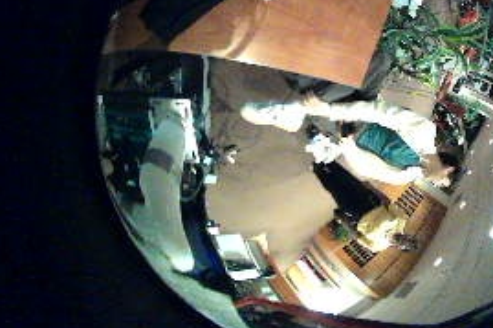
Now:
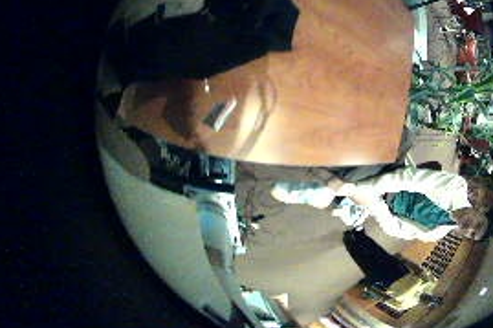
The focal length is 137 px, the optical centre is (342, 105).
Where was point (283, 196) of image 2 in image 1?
[253, 117]
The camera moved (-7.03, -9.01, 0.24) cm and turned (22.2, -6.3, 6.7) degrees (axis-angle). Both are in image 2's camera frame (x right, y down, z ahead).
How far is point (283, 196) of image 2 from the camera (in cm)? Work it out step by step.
Same point in image 1: (253, 117)
Lens distortion: too large to triangulate
Estimated depth ≈ 53.4 cm
